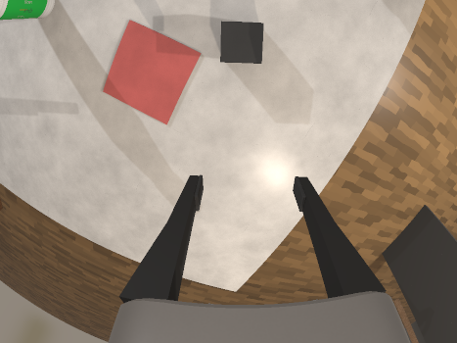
gripper lateral delta to the tile at pixel column 150, row 71 (millimeters; use signs: + is right) = -106
fingertip-to-cube at pixel column 242, row 42 lateral offset (millimeters; use signs: + is right) = -4
planar TCP move to the bottle (millimeters; use signs: + is right and down) = -246, -170
planar TCP move to pixel column 6, row 115 (millimeters; positive means right and down) = -400, -26
